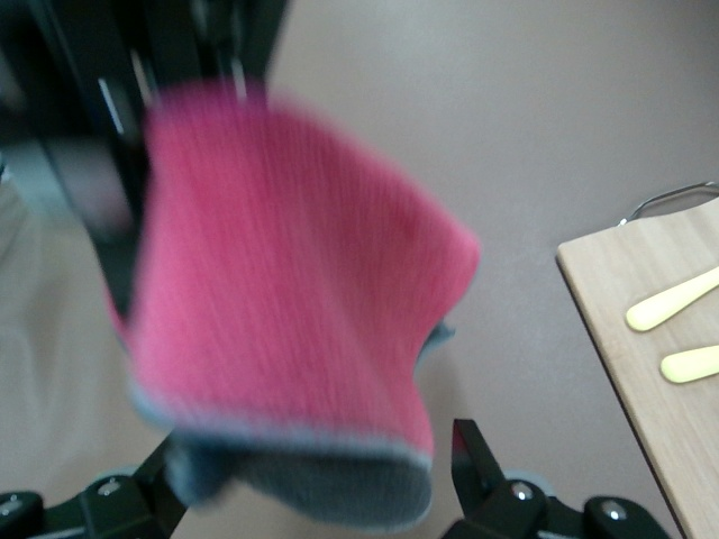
The gripper must shift which way to line up with the wooden cutting board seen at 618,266, left or right?
Answer: right
displacement to the cloth seen at 300,270, fingertip origin, gripper axes
Answer: left: 0.4 cm, up: 6.7 cm, back: 5.2 cm
In the image, to point at the wooden cutting board, up or down for the end effector?
Answer: up
what depth is the wooden cutting board at
Answer: 38.4 cm
